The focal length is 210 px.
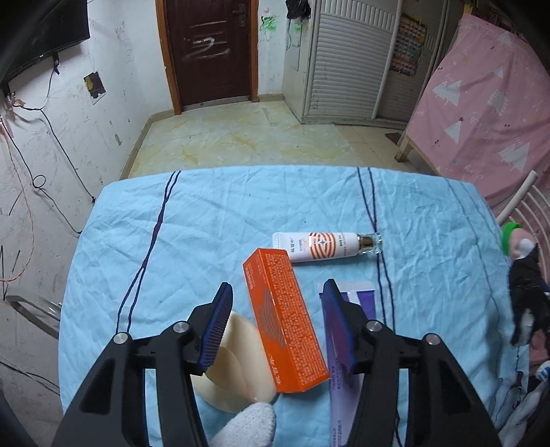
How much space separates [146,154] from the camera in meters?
1.445

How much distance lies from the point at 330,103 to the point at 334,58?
0.437 meters

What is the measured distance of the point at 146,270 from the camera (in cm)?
15.2

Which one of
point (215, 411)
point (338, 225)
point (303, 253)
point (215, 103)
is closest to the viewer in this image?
point (215, 411)

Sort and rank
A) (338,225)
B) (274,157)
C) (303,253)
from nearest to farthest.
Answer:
(303,253), (338,225), (274,157)

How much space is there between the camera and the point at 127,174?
1292 mm

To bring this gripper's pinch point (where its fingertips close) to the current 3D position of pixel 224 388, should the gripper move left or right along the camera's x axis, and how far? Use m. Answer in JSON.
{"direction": "left", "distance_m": 0.029}

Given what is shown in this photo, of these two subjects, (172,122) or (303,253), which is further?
(172,122)

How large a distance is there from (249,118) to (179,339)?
2.002 meters

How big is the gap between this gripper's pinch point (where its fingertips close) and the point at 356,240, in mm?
75

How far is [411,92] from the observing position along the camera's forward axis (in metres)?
1.474

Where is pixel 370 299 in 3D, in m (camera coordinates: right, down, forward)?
(0.071, 0.049, 0.143)

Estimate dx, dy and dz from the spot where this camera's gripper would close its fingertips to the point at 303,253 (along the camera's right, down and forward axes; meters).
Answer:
(0.021, -0.020, 0.030)

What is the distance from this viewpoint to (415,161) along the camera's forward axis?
1.377m

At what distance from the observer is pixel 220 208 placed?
188mm

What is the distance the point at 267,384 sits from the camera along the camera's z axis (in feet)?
0.343

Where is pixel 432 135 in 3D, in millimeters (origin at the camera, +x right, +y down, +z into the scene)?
(1077, -679, 1043)

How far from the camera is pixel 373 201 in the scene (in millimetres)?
201

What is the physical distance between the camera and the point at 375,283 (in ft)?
0.510

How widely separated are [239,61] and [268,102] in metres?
0.569

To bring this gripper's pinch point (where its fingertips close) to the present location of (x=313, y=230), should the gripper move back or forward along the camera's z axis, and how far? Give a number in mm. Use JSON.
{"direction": "forward", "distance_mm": 50}

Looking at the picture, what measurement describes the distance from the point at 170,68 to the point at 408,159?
2.320m

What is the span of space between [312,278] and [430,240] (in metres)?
0.140

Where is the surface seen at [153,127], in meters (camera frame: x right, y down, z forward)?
(-1.259, -1.100, 1.695)

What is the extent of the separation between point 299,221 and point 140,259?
146 millimetres

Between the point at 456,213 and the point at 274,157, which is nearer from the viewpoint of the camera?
the point at 456,213
